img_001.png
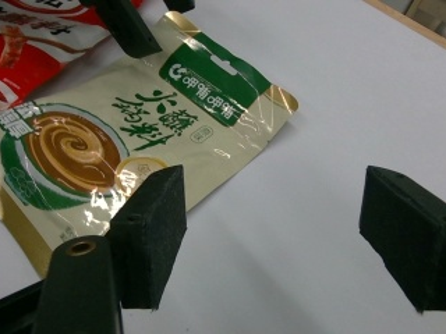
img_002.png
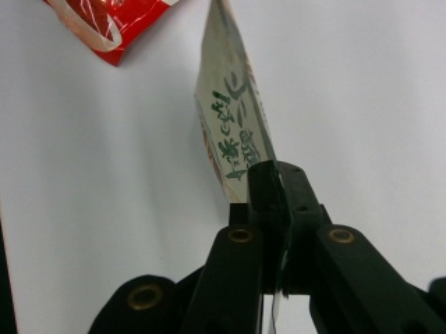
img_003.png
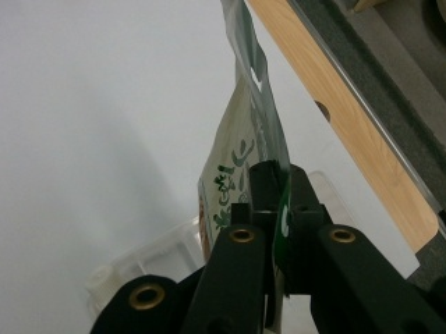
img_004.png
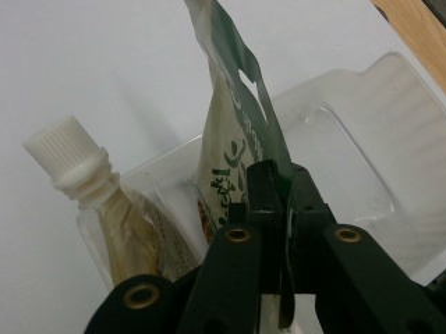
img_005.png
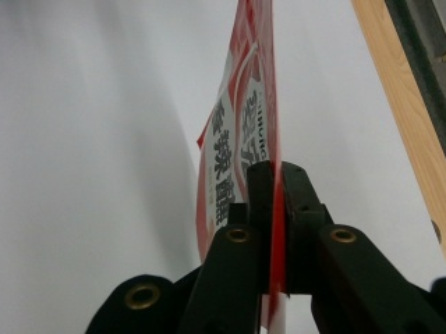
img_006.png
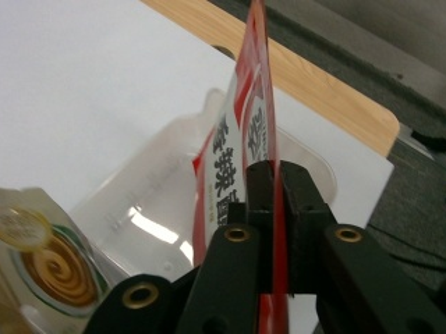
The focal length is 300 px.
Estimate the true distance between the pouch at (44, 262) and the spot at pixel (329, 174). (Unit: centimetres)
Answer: 17.6 cm
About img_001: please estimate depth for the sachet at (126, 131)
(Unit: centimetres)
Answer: 18.2 cm
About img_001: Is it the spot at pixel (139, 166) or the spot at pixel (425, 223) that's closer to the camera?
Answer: The spot at pixel (425, 223)
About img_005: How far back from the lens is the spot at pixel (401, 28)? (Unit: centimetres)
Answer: 128.4 cm
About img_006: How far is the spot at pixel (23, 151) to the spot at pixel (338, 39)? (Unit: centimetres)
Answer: 137.6 cm
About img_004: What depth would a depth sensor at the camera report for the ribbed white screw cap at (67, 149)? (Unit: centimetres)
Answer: 9.4 cm
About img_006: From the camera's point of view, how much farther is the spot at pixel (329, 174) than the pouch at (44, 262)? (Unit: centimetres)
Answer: 9.5 cm
